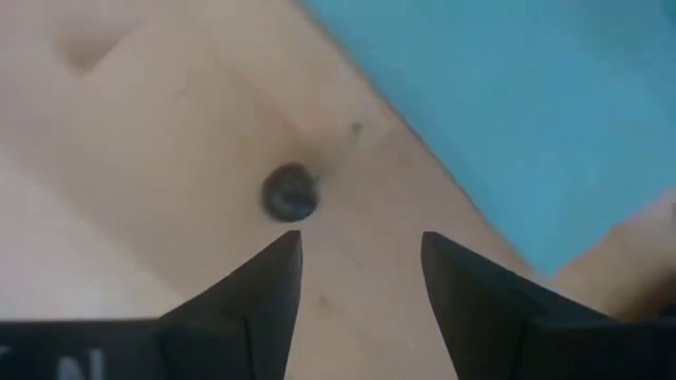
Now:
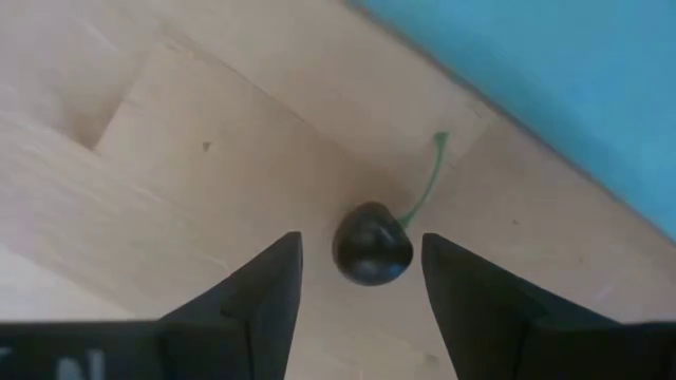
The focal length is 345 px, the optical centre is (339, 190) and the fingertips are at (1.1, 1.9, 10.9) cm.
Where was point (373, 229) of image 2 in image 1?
[290, 181]
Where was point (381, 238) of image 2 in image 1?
[296, 187]
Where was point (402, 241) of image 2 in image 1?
[311, 192]
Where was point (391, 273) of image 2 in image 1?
[300, 215]
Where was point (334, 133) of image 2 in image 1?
[281, 103]
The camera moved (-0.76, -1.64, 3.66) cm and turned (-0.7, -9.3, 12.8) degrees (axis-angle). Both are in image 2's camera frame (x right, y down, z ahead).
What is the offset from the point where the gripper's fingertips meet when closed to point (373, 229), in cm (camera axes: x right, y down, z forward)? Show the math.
Same point in image 1: (290, 181)
Lens distortion: small
With the camera's turn undone = (290, 181) rotated by (0.7, 9.3, -12.8) degrees = (345, 182)
Disparity in y = 182 - 229 = -47 px
Pixels from centre = 182 - 190 = -8 px
Depth = (focal length * move down - pixels from centre * move ahead) / disparity = (345 * (-1.64) - (-8) * 3.66) / (-47) = (-565.8 - (-29.28)) / (-47) = -536.52 / (-47) = 11.4 cm
Right of the camera = (x - centre x) * depth / focal length = (373 - 339) * 11.4 / 345 = 1.1 cm
Down from the camera = (y - centre y) * depth / focal length = (229 - 190) * 11.4 / 345 = 1.3 cm
From the fingertips = (right, down, depth) - fingertips = (1.1, 1.3, 11.4) - (1.1, 1.9, 10.9) = (0.0, -0.6, 0.5) cm
Would the fingertips close on that exact spot? maybe
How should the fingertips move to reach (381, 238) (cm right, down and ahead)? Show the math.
Same point in image 1: (296, 187)
Lens distortion: small
With the camera's turn undone = (296, 187) rotated by (0.7, 9.3, -12.8) degrees = (352, 186)
Disparity in y = 186 - 238 = -52 px
Pixels from centre = 186 - 190 = -4 px
Depth = (focal length * move down - pixels from centre * move ahead) / disparity = (345 * (-1.64) - (-4) * 3.66) / (-52) = (-565.8 - (-14.64)) / (-52) = -551.16 / (-52) = 10.6 cm
Right of the camera = (x - centre x) * depth / focal length = (381 - 339) * 10.6 / 345 = 1.3 cm
Down from the camera = (y - centre y) * depth / focal length = (238 - 190) * 10.6 / 345 = 1.5 cm
From the fingertips = (right, down, depth) - fingertips = (1.3, 1.5, 10.6) - (1.1, 1.9, 10.9) = (0.2, -0.4, -0.3) cm
Would the fingertips close on that exact spot? yes
